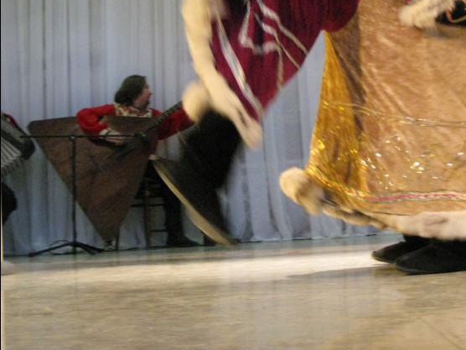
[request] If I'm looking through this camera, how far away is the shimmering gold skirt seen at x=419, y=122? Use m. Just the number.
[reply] 3.78
